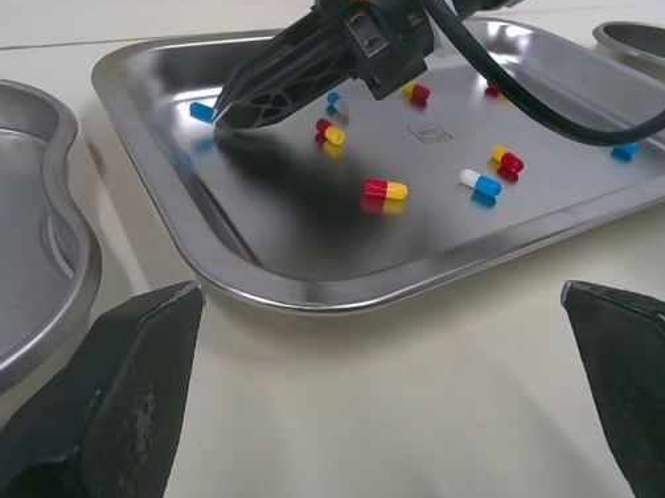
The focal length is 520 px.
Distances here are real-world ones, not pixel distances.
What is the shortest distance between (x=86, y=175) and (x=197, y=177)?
4.5cm

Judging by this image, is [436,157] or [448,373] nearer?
[448,373]

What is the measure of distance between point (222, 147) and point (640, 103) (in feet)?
0.840

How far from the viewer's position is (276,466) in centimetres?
13.0

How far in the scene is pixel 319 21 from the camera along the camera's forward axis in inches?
8.48

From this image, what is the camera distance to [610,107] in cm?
32.8

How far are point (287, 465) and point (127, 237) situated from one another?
0.340 feet

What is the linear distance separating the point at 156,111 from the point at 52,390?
22.1 cm

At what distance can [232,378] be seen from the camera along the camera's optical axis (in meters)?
0.147

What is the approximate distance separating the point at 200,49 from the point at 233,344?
0.638ft

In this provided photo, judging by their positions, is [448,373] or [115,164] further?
[115,164]

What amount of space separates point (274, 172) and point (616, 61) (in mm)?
250

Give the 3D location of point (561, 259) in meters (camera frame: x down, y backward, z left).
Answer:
(0.004, -0.206, -0.092)

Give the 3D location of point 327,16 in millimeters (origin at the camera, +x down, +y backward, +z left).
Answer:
(-93, -208, 2)

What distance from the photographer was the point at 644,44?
1.374 ft

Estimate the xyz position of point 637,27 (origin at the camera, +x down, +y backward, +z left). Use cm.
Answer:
(-18.3, -41.7, -25.1)

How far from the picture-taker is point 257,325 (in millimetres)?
163

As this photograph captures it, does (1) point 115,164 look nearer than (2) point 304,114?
Yes

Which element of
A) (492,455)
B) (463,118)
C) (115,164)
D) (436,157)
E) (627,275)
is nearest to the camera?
(492,455)

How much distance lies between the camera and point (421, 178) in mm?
245

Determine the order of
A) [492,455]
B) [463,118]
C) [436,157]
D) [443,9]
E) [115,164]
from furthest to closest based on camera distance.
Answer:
[463,118]
[436,157]
[115,164]
[443,9]
[492,455]

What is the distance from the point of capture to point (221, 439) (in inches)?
5.25

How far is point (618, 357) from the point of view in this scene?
8.3 centimetres
